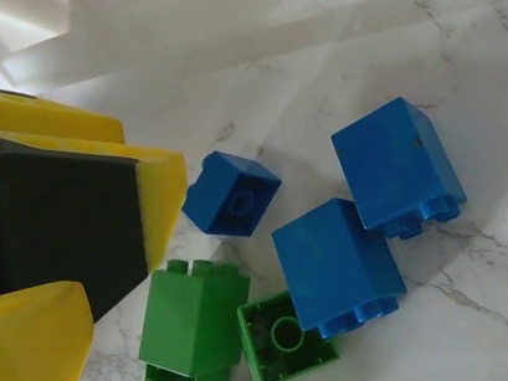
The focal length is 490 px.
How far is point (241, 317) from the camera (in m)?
0.188
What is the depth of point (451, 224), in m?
0.188
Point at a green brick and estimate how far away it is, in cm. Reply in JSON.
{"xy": [282, 351], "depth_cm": 18.6}
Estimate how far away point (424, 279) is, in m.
0.189
